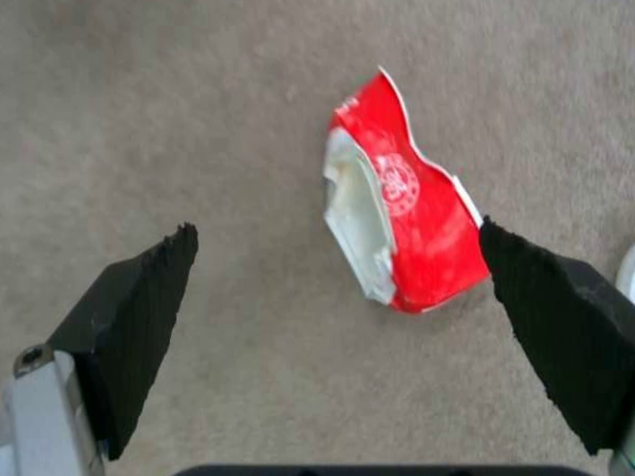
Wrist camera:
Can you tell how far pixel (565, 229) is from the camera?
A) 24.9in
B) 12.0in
B

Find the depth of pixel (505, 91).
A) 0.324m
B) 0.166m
A

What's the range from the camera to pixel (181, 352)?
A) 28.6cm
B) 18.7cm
A

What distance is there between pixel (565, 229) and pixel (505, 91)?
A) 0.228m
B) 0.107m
B

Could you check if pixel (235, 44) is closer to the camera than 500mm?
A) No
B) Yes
B

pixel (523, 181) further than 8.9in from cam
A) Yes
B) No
A

